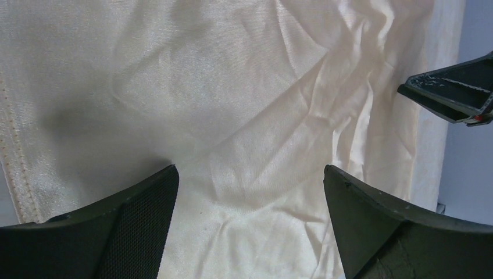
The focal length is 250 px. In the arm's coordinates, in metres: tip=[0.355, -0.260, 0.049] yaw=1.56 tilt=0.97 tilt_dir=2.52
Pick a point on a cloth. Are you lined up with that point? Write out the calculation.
Cloth: at (235, 89)
Going straight down, the gripper lands at: (221, 163)
Offset right in the picture ≈ 0.009 m
Offset up in the picture ≈ 0.050 m
Picture right, in the arm's axes = (cos(yaw), sin(yaw)) = (cos(1.56), sin(1.56)) = (0.011, 1.000)
Picture up, in the arm's axes = (-sin(yaw), cos(yaw)) = (-1.000, 0.011)
Move = offset right × picture right + offset up × picture up = 0.009 × (0.011, 1.000) + 0.050 × (-1.000, 0.011) = (-0.050, 0.010) m
New position = tip + move = (0.355, -0.260) + (-0.050, 0.010) = (0.305, -0.250) m
Distance to move = √((-0.050)² + 0.010²) = 0.051 m
Lined up (within 0.02 m)? 0.051 ≥ 0.02, so no
